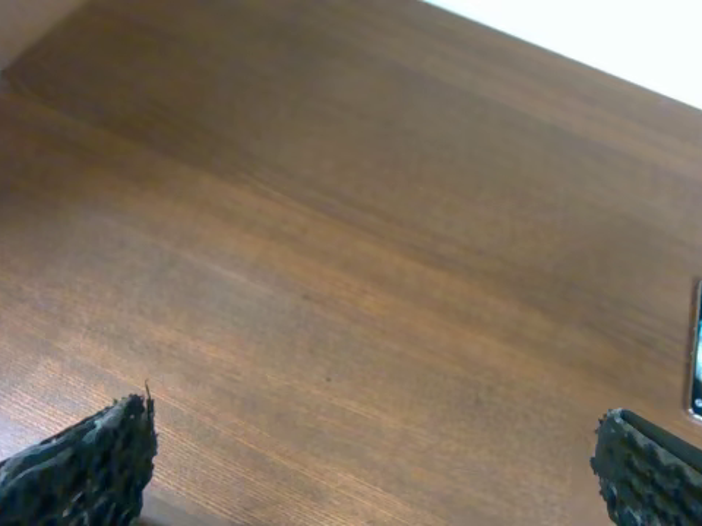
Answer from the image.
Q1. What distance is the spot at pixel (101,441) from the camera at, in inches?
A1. 3.1 in

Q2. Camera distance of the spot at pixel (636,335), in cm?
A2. 48.5 cm

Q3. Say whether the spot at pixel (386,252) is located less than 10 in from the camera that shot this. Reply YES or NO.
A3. NO

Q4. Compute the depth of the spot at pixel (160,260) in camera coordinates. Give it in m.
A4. 0.481 m

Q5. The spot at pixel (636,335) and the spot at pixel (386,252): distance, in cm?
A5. 28.3 cm

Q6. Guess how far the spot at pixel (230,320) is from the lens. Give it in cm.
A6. 45.9 cm

